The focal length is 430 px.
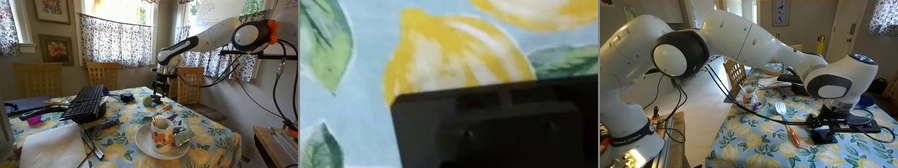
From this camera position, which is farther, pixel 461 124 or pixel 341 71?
pixel 341 71

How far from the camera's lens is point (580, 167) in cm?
16.0

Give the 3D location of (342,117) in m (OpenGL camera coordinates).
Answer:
(-0.048, -0.016, -0.200)

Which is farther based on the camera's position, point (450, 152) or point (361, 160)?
point (361, 160)

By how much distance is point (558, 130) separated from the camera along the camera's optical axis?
155mm

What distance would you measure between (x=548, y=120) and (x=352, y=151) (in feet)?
0.33

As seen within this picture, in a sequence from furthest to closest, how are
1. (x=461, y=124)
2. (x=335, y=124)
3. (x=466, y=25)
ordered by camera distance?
(x=335, y=124), (x=466, y=25), (x=461, y=124)

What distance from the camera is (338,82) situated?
193 millimetres

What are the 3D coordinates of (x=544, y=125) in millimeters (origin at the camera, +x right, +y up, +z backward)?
(36, -15, -155)

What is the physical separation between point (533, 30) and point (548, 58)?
15 mm

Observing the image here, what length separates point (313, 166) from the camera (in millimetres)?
212

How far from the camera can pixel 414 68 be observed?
0.19 metres

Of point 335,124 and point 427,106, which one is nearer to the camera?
point 427,106

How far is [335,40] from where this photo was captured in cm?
18.5

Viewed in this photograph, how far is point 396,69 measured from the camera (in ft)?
0.62

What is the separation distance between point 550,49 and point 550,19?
0.042 feet

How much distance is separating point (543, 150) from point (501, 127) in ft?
0.06

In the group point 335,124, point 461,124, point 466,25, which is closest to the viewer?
point 461,124

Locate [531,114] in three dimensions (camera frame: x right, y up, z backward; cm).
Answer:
(3.0, -1.1, -15.4)

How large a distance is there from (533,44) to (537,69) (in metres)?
0.01

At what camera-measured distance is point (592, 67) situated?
18.5 centimetres

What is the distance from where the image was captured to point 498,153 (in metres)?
0.16
